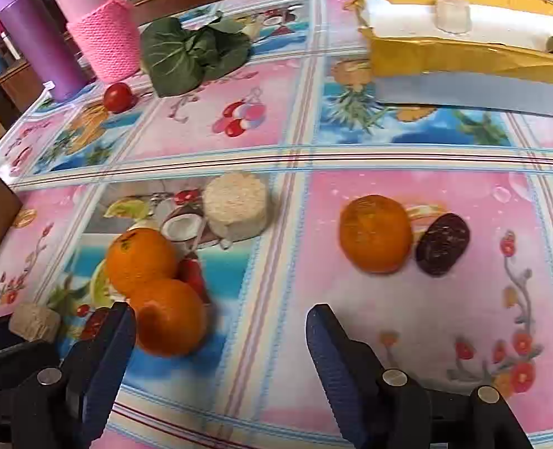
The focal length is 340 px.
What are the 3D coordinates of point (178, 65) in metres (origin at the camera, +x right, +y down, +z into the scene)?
(-0.087, -0.149, 0.285)

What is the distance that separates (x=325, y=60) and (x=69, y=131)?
0.279 meters

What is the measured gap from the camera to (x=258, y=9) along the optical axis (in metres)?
0.373

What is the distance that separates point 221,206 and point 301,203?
0.043 metres

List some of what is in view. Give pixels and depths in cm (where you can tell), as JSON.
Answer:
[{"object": "yellow tray", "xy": [503, 58]}, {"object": "pale round slice", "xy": [237, 206], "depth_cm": 15.5}, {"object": "dark purple fruit", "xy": [443, 245], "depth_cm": 12.6}]

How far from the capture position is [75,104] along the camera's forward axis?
1.216 ft

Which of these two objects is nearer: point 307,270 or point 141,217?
point 307,270

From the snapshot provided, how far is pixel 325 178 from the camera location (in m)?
0.181

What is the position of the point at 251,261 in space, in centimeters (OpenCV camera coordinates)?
(-1.2, 1.7, 15.9)

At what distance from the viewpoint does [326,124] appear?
8.26 inches

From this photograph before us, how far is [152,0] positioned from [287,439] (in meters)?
1.381

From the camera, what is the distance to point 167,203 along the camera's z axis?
0.646ft

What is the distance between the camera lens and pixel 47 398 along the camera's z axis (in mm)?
59

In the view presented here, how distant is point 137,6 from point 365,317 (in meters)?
1.384

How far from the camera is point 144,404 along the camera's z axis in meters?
0.124

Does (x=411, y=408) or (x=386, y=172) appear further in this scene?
(x=386, y=172)

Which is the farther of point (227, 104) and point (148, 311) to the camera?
point (227, 104)

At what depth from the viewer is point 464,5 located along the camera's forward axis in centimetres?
23.8
